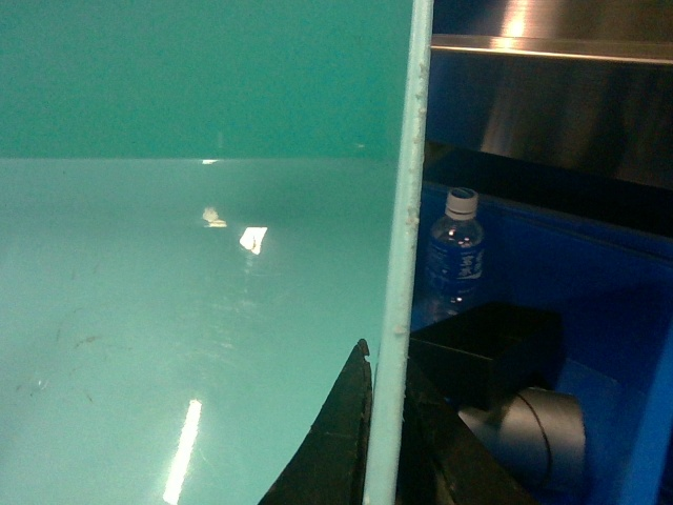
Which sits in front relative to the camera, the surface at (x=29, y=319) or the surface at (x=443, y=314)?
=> The surface at (x=29, y=319)
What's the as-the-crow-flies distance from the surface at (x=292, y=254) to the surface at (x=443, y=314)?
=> ~38.5 cm
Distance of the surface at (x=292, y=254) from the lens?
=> ~18.1 cm
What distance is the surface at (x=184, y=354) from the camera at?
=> ~17.2 cm
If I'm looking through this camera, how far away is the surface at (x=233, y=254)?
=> ~18.4 cm
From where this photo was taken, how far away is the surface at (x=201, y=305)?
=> ~17.8 cm
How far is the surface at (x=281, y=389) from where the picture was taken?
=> ~16.1 cm
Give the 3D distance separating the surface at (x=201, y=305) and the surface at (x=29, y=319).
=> ~7.8 cm
